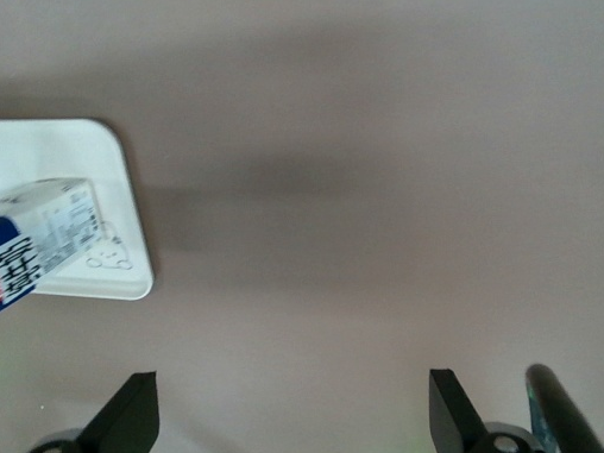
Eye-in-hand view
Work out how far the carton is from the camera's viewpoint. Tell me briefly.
The camera is 0.415 meters from the carton.
